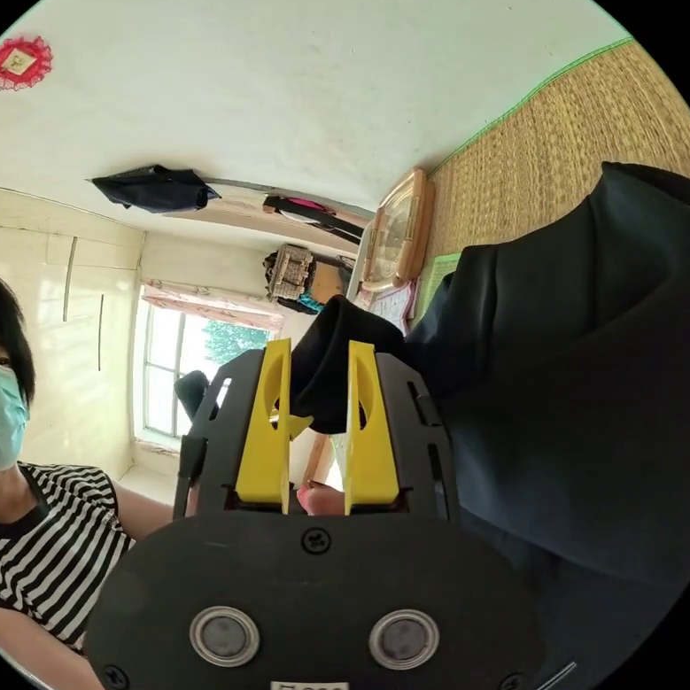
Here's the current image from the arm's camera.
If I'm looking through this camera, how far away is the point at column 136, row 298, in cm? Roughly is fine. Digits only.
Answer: 356
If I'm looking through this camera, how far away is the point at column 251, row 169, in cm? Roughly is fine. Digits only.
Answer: 105
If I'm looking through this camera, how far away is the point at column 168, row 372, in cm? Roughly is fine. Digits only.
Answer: 422
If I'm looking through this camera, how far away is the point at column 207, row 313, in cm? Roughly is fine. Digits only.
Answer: 373
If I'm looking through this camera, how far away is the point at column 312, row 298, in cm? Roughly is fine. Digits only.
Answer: 318
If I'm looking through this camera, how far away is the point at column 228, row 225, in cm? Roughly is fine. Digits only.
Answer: 240
